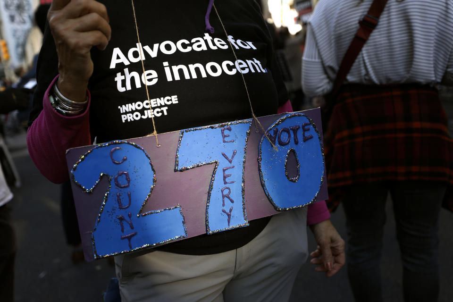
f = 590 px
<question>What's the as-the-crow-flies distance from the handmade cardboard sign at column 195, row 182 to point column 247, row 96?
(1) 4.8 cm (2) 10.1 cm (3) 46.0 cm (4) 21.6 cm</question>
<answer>(4)</answer>
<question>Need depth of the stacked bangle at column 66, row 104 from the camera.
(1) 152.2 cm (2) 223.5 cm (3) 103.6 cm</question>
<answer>(3)</answer>
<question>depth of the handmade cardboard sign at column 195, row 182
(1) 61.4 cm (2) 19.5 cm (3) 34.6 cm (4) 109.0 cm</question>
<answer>(4)</answer>
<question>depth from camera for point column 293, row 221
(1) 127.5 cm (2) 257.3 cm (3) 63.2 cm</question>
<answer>(1)</answer>
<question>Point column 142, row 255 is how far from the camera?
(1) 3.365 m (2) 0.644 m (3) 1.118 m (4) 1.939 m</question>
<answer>(3)</answer>
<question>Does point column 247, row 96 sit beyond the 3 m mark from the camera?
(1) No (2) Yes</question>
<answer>(1)</answer>
